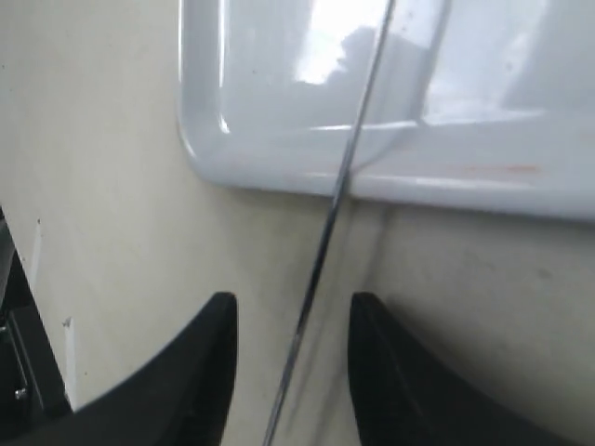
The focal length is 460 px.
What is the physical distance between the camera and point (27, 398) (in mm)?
338

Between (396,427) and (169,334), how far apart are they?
16.4 cm

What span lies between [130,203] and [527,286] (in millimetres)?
211

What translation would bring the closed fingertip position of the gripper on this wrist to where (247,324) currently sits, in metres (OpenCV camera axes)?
(-0.018, 0.014, 0.053)

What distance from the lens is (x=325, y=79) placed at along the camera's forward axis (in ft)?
0.455

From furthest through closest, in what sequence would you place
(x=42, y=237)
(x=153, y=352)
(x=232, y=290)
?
(x=42, y=237) > (x=153, y=352) > (x=232, y=290)

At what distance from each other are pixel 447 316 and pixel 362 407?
0.099 feet

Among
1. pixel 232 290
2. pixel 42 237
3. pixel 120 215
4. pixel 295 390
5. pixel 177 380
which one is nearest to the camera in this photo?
pixel 177 380

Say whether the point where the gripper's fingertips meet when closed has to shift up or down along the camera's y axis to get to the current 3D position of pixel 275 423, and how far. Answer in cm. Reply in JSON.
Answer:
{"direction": "down", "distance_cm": 4.4}

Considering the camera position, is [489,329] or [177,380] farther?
[489,329]

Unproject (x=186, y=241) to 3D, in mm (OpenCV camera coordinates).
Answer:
(-50, 17, 208)

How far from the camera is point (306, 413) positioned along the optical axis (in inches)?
5.87

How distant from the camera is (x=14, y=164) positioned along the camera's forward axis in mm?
469

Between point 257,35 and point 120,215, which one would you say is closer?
point 257,35

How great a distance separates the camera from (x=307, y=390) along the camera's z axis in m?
0.149

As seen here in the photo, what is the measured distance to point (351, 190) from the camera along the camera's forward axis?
123mm

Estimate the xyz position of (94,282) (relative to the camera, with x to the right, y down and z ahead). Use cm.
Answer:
(-12.9, 5.0, 29.5)

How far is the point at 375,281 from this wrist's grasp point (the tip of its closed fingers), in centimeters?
2.6

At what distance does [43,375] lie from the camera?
1.127 feet

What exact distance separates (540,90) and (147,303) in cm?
20.5

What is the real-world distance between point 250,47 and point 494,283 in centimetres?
11.5

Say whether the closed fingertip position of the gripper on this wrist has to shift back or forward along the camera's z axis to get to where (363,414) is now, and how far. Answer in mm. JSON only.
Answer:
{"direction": "back", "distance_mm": 19}

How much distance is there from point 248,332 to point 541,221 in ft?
0.366

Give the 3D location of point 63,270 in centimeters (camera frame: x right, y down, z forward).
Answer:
(-17.2, 5.0, 34.3)

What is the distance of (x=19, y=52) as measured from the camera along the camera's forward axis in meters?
0.451

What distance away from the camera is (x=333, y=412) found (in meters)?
0.140

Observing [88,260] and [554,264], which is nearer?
[554,264]
